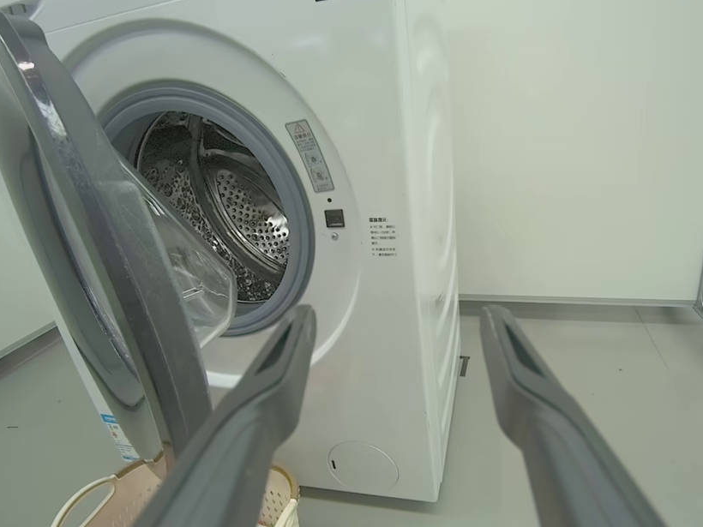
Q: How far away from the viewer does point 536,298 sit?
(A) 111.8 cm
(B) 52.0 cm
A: A
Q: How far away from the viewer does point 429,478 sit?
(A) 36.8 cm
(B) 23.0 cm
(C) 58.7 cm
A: C
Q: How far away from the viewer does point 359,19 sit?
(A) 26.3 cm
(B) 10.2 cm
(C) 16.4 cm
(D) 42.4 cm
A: D
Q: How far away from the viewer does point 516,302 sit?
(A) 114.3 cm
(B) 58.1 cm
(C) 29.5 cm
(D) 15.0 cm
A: A
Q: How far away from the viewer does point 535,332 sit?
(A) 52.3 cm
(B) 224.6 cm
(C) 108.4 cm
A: C
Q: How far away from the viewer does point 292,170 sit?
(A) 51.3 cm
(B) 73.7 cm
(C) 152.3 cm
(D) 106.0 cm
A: A
